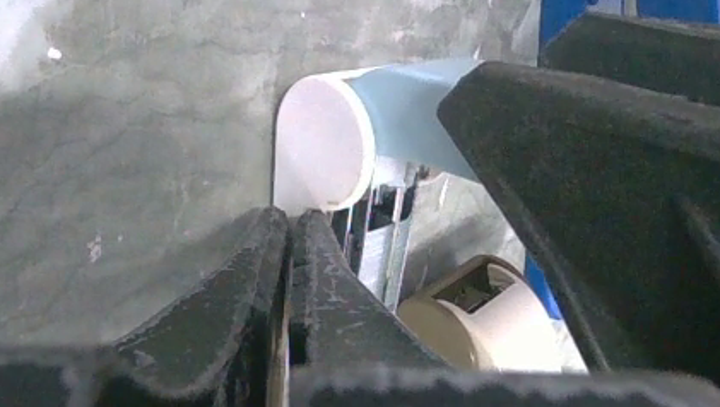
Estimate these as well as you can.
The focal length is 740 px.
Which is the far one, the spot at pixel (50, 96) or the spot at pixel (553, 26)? the spot at pixel (553, 26)
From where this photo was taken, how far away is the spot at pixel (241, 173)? 148mm
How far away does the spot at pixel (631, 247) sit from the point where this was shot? 98mm
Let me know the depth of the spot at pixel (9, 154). 115mm
